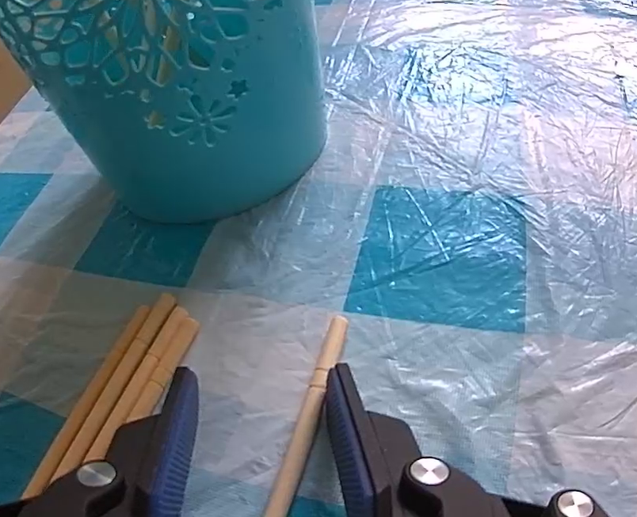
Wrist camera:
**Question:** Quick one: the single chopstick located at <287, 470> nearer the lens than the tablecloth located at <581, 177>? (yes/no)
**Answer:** Yes

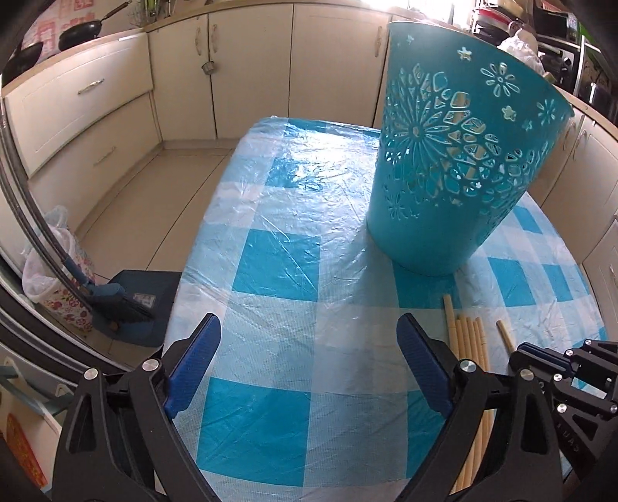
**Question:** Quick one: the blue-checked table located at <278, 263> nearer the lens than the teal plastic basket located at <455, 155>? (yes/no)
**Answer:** No

